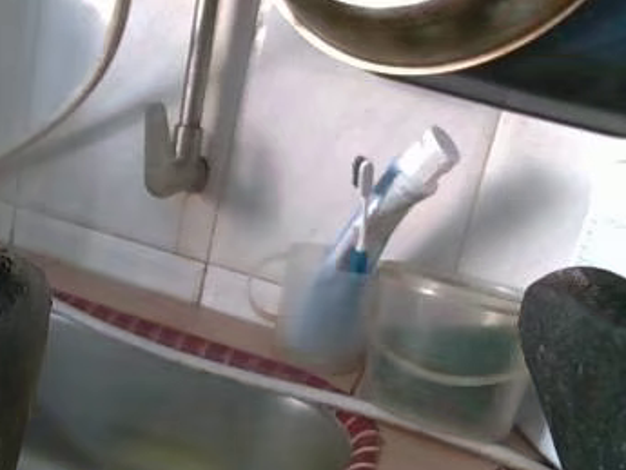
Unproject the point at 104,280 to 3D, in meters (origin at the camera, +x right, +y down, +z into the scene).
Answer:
(-0.181, 0.039, 0.612)

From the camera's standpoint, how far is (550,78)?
0.485 metres

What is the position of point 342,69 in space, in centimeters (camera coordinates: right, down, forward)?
(2.0, -12.3, 55.1)

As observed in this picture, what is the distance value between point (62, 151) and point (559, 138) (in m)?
0.396

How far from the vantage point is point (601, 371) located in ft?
0.285

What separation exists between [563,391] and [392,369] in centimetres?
37.2

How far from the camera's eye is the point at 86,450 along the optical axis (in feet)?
1.824

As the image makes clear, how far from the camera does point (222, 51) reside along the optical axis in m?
0.568

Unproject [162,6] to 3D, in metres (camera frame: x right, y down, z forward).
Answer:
(-0.121, -0.183, 0.574)

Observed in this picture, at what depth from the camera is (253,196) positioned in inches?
23.02

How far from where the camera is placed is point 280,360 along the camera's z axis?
543 millimetres

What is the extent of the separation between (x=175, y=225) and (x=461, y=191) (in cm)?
23.1

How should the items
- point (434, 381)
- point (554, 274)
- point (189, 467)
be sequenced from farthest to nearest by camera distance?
point (189, 467)
point (434, 381)
point (554, 274)

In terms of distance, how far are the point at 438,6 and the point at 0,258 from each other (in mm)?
407

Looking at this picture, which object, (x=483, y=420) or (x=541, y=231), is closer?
(x=483, y=420)

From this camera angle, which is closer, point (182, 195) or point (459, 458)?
point (459, 458)

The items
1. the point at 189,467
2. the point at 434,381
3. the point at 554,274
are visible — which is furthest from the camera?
the point at 189,467

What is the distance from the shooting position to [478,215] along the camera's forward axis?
21.68 inches

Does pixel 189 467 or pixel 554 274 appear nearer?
pixel 554 274

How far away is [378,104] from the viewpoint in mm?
551

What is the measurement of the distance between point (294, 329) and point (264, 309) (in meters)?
0.069

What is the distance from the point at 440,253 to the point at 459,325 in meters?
0.118

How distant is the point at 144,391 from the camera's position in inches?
21.05
